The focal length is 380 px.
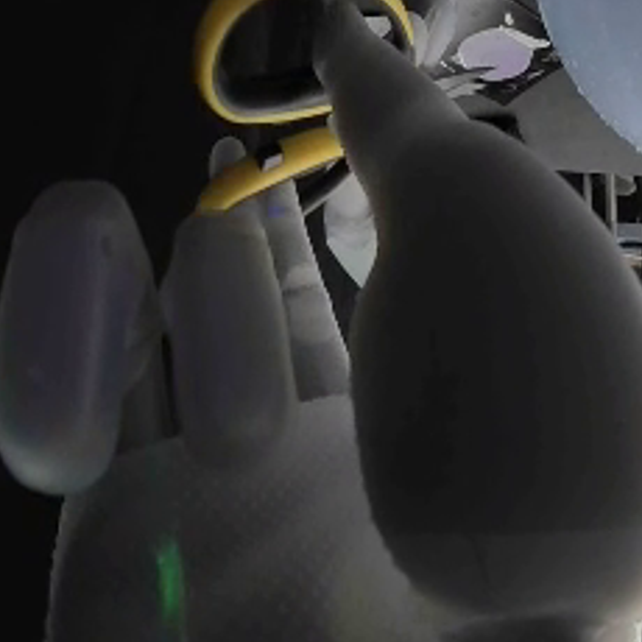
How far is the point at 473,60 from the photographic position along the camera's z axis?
0.378 m

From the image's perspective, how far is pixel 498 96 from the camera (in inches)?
17.41

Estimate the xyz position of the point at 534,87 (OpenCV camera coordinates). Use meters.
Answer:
(0.283, -0.240, 0.402)

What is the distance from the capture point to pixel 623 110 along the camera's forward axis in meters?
0.099

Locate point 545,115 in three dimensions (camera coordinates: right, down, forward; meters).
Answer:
(0.337, -0.237, 0.460)

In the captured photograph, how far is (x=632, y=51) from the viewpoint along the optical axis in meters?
0.078

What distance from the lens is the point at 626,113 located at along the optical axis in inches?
3.89

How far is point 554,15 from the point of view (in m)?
0.101

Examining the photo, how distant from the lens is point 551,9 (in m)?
0.100

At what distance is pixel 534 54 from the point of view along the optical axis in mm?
338

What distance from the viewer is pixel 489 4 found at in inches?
11.21
